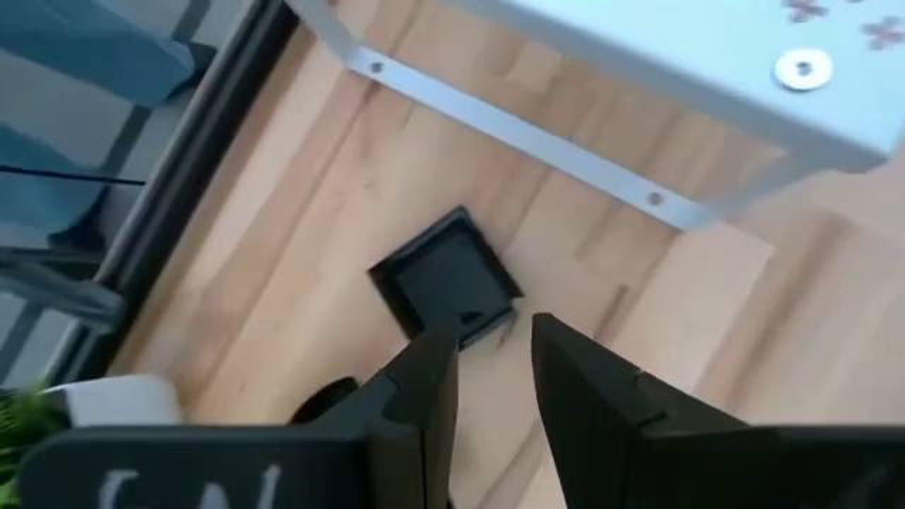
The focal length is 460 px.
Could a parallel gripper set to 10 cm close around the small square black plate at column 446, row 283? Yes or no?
yes
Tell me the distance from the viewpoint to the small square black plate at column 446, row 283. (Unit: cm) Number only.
24.2
